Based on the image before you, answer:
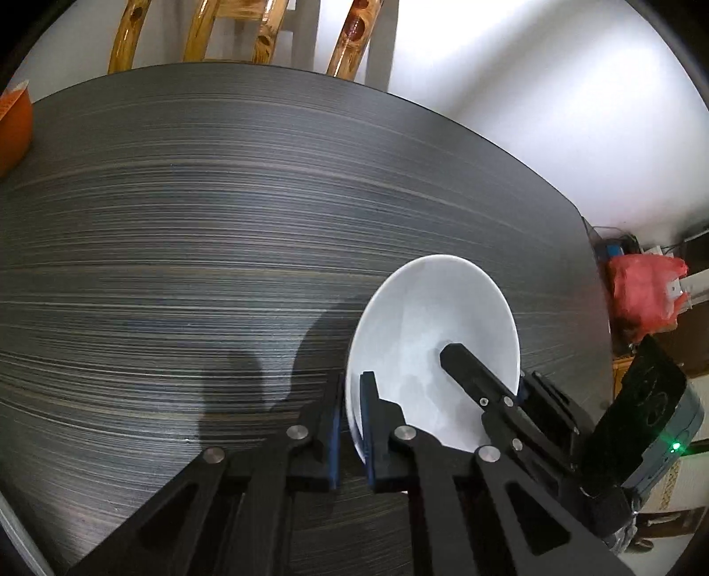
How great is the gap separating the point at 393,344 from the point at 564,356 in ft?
0.906

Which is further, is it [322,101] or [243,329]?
[322,101]

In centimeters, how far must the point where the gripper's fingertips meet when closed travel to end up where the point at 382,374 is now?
1.8

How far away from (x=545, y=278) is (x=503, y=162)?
0.563ft

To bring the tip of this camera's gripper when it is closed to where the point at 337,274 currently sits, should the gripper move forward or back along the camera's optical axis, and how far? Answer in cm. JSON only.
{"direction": "forward", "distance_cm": 3.0}

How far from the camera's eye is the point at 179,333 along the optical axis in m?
0.119

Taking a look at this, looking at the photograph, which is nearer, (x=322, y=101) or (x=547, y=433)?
(x=547, y=433)

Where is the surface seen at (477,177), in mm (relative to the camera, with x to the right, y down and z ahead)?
(143, -143, 254)

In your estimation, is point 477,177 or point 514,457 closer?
point 514,457

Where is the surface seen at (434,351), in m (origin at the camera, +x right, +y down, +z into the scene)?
(0.049, 0.025, 0.150)

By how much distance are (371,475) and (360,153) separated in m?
0.212

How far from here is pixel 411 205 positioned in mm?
199

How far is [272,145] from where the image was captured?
0.164m

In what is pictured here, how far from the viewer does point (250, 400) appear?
0.126 meters

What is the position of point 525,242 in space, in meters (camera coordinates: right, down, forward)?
(0.206, -0.075, 0.264)

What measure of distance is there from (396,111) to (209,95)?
0.606 feet

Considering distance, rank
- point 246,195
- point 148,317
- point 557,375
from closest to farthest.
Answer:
point 148,317, point 246,195, point 557,375

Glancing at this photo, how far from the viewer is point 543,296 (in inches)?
10.06

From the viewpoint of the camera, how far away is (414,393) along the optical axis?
145mm

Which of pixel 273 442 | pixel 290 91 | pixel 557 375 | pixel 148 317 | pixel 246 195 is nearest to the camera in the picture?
pixel 273 442

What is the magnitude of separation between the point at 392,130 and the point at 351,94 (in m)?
0.059

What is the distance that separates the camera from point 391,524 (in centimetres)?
13.5

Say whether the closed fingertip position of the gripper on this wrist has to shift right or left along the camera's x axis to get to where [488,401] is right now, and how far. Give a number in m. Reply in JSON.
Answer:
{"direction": "right", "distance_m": 0.072}

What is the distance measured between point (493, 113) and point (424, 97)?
15.1cm

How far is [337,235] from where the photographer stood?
0.548ft

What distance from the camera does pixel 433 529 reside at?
0.041m

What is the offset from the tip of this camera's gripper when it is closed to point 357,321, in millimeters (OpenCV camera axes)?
(5, -27, 28)
